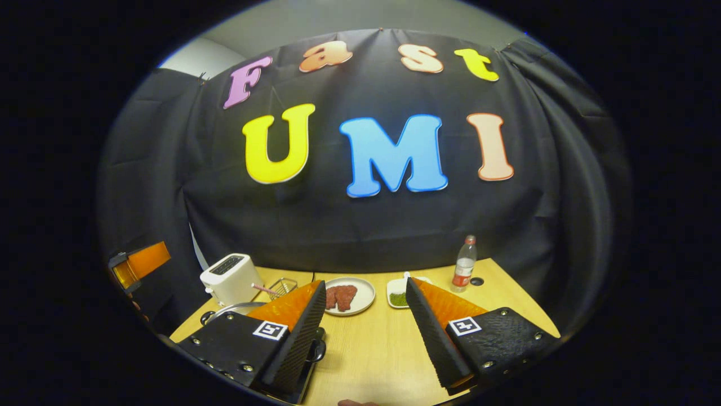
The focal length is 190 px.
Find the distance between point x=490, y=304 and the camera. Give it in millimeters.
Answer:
360 mm
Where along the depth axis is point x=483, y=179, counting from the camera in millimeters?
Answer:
533 mm
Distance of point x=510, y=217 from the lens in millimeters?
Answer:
543 mm
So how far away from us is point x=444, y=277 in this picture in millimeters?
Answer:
569 mm
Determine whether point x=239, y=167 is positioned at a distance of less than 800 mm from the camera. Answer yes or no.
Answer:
yes
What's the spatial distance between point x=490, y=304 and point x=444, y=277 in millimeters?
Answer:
229 mm
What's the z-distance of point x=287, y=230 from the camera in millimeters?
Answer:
641 mm
